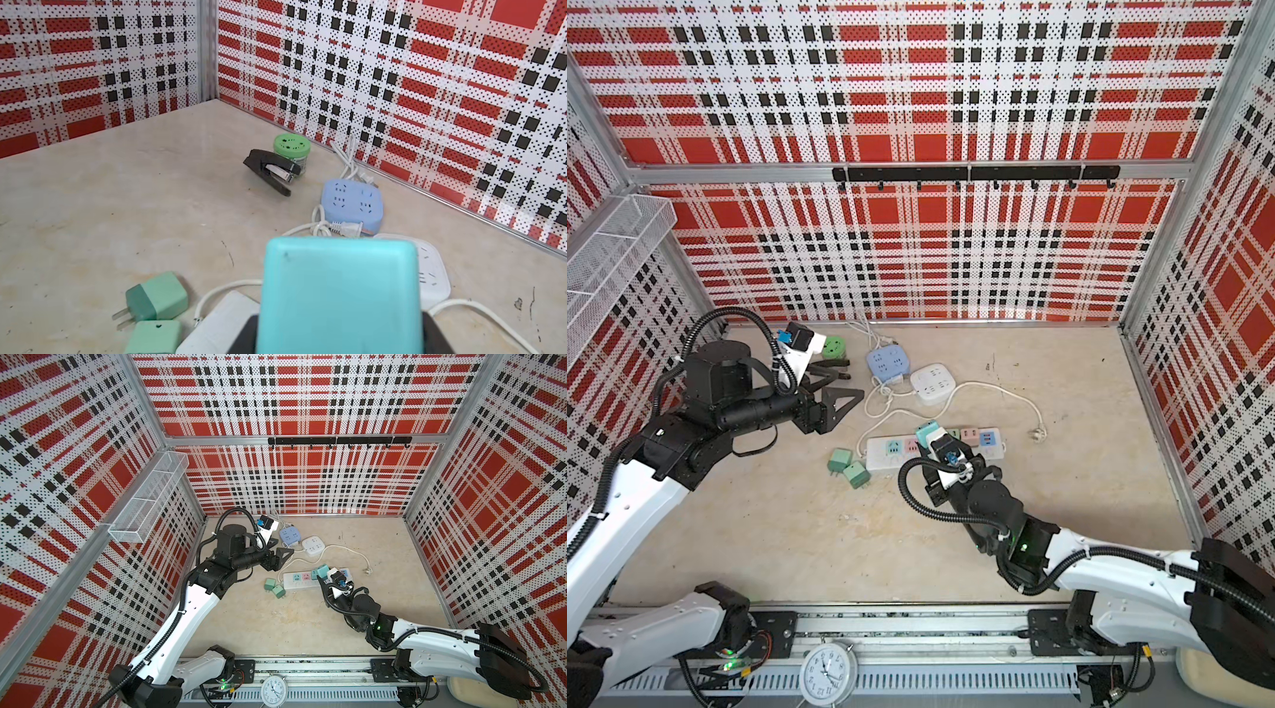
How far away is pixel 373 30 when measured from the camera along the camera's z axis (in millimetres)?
592

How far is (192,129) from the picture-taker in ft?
2.329

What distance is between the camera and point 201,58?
0.842 metres

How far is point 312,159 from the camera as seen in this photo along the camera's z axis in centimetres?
65.9

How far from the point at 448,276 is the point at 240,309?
25.3cm

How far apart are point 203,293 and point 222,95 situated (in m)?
0.611

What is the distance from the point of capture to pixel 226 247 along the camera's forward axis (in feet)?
1.483

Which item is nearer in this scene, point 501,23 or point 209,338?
point 209,338

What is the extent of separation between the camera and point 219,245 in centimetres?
45.3

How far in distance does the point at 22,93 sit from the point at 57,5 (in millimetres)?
152

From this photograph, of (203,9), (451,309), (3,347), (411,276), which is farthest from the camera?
(203,9)

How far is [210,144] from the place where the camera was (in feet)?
2.192

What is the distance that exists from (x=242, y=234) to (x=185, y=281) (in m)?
0.096

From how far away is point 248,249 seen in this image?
452 mm

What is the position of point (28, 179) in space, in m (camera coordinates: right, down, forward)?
(-0.360, 0.000, 0.533)

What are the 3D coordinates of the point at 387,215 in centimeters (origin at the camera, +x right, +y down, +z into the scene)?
(17.8, 6.0, 53.3)

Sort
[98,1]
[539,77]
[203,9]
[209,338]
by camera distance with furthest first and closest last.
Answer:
[203,9]
[98,1]
[539,77]
[209,338]

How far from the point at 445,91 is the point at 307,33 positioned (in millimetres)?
313

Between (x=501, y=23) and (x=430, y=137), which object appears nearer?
(x=501, y=23)

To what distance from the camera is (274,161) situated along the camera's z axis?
55.4cm

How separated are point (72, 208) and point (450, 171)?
62.9 cm

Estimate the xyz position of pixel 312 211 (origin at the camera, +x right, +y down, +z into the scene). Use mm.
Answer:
(50, 50, 526)

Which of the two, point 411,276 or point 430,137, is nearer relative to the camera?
point 411,276
